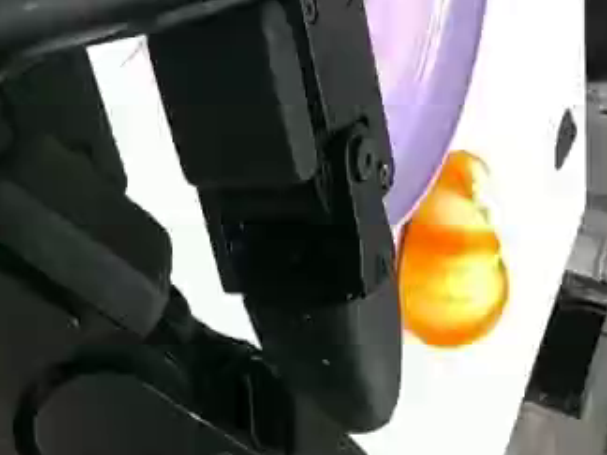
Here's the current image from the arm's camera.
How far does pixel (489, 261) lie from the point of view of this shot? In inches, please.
roughly 14.5 in
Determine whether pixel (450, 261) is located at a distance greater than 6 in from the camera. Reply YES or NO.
YES
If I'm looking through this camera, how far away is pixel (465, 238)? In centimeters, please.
roughly 36.2 cm
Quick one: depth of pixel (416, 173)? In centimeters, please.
roughly 33.3 cm
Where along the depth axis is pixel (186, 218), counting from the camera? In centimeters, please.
roughly 23.6 cm
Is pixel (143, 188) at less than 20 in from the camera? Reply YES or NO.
YES
